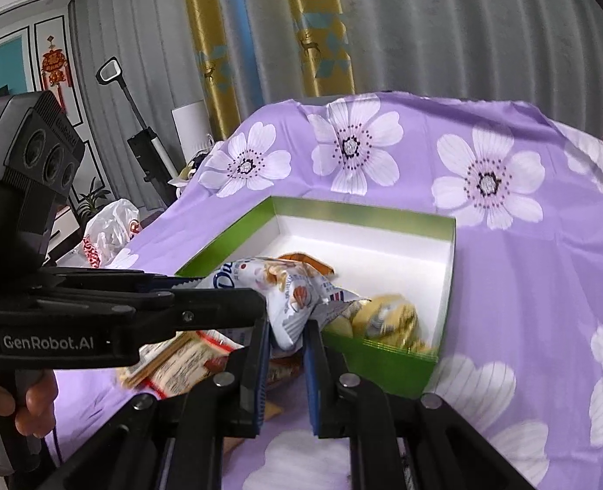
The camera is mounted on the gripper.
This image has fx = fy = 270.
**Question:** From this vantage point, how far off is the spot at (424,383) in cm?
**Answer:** Its depth is about 16.5 cm.

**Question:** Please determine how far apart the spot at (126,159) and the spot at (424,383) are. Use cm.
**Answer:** approx 224.2 cm

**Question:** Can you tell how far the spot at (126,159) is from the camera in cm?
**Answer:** 168.9 cm, roughly.

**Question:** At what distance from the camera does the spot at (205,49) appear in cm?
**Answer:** The depth is 96.2 cm.

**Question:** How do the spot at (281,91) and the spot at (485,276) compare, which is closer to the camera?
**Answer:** It looks like the spot at (485,276) is nearer.

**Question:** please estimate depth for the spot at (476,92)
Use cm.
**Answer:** Estimated at 66.4 cm.

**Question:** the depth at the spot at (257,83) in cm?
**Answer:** Close to 98.0 cm.

